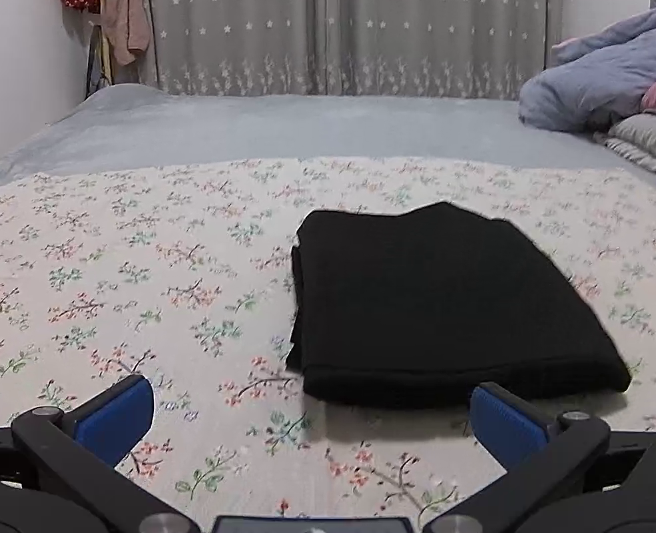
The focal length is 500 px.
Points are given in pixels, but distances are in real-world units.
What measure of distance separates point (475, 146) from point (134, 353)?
765 millimetres

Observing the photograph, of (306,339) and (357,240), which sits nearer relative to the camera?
(306,339)

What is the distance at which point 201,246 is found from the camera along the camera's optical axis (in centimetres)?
51.9

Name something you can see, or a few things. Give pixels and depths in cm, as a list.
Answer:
- floral sheet (96, 293): 43.4 cm
- blue blanket (615, 73): 95.9 cm

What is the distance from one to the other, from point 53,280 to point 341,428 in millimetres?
342

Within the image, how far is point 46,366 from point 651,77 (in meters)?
1.253

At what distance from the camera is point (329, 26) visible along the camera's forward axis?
7.100ft

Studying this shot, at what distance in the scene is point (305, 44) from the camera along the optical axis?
7.312 ft

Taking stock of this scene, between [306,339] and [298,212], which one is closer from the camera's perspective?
[306,339]

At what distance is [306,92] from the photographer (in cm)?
232.5

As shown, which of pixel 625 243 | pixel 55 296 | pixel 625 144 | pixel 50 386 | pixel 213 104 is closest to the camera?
pixel 50 386

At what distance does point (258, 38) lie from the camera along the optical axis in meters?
2.225

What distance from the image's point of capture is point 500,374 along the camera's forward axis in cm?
29.3

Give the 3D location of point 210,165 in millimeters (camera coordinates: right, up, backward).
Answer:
(-186, 161, -768)

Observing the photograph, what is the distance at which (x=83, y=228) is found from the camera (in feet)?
1.828

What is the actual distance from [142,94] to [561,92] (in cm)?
124.7

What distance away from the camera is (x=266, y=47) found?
2.247m

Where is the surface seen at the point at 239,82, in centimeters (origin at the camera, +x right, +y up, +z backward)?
(-43.2, 90.5, -231.5)
